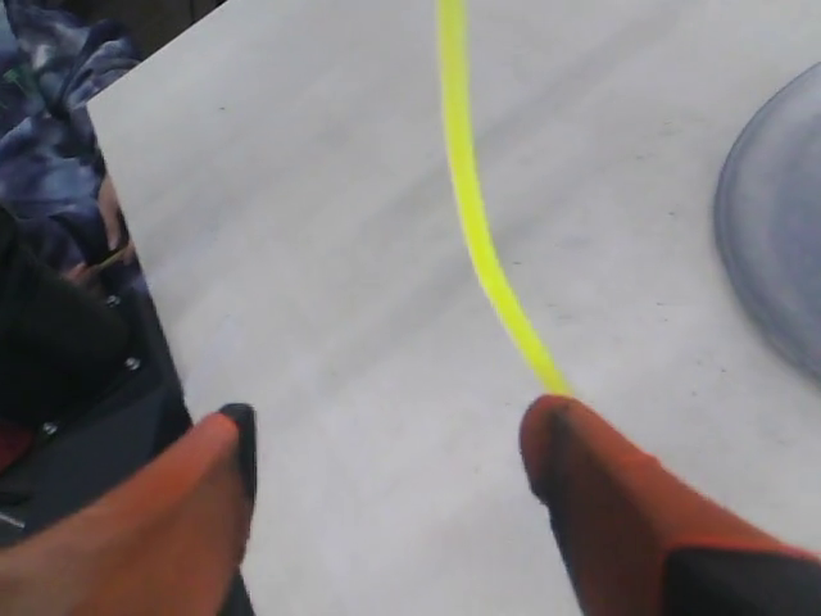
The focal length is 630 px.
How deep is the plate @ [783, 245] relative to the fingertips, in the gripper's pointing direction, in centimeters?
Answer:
21.2 cm
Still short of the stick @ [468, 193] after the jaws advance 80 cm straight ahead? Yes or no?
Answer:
no
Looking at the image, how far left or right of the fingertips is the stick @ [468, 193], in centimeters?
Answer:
4.7 cm to the right
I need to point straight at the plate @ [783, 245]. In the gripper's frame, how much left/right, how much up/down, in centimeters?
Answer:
19.6 cm to the right and 2.6 cm down
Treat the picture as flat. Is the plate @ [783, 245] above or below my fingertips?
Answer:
above
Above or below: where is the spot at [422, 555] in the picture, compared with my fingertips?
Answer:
below
